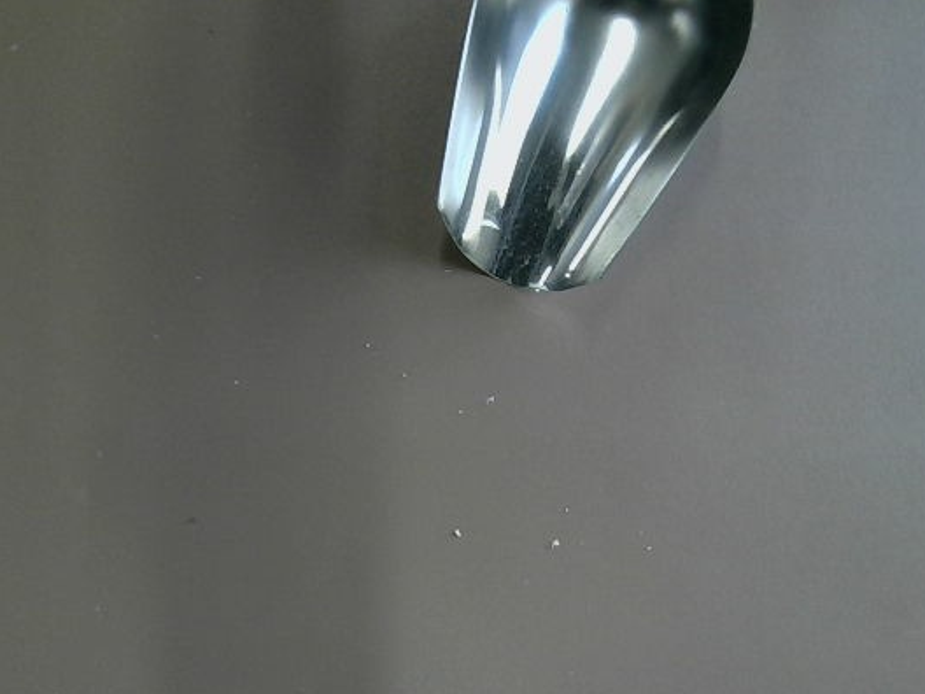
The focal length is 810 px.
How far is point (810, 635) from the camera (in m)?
0.332
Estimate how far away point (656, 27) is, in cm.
29.4
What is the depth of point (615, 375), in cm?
32.7
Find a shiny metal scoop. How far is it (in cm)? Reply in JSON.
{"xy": [589, 123], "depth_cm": 30.1}
